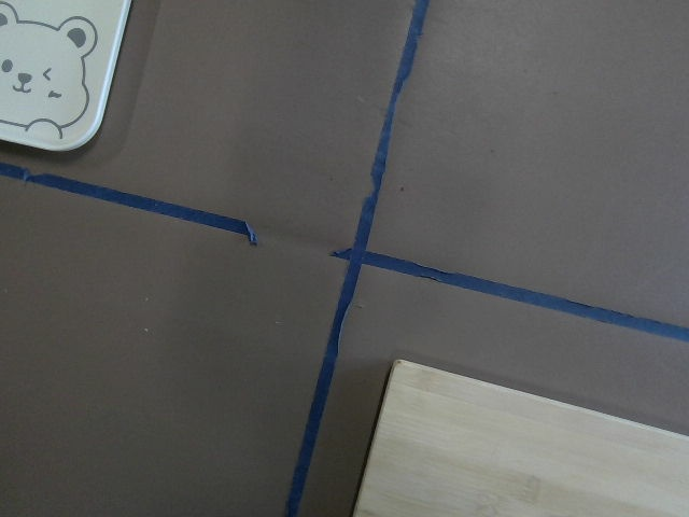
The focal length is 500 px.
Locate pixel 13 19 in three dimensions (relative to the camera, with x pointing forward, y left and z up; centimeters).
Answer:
(40.3, 27.1, 19.3)

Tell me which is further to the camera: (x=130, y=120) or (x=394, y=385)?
(x=130, y=120)

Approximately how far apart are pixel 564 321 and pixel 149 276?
32.0 centimetres

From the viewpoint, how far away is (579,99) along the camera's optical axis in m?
0.383

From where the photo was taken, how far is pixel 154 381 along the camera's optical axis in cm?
38.4

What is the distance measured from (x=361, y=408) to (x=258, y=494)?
10.1cm

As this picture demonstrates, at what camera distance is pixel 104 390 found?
0.385 meters

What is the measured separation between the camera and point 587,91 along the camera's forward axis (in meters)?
0.383

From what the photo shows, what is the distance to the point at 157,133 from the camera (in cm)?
39.4

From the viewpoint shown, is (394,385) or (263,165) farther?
(263,165)

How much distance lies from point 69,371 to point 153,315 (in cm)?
7.9

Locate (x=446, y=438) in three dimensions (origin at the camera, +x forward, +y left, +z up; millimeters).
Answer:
(358, -72, -131)

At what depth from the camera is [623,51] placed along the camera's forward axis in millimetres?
384

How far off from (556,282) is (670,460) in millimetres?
147

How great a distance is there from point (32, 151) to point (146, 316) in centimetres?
16.2

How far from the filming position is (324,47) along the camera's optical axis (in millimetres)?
393

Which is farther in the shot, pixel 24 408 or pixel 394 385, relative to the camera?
pixel 24 408

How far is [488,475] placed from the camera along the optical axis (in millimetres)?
355

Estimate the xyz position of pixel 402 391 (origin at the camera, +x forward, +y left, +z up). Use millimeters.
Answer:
(361, -41, -98)

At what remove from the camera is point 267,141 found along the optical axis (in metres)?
0.391

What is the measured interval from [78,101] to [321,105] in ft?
0.637
